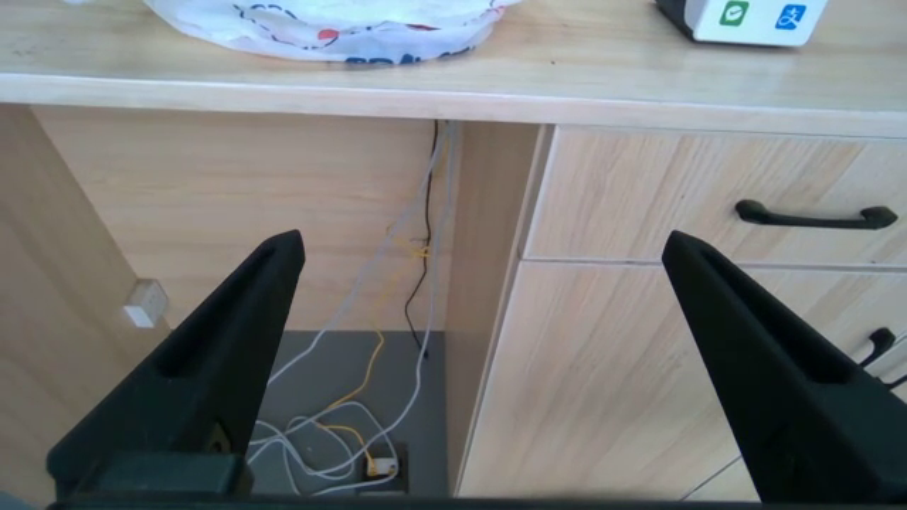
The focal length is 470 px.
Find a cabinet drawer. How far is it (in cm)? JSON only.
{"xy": [638, 184], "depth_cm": 34.5}
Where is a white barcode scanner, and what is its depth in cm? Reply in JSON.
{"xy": [739, 21], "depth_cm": 34.0}
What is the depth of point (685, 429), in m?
0.65
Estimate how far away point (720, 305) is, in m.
0.10
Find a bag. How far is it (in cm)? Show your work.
Position in the image: (342, 30)
Edge pixels: (182, 31), (491, 31)
Size in the image = 491 − 182 = 309 px
Real size ≈ 20.6 cm
Depth = focal length × real size / size in the image = 470 × 20.6 / 309 = 31.3 cm
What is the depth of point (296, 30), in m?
0.29
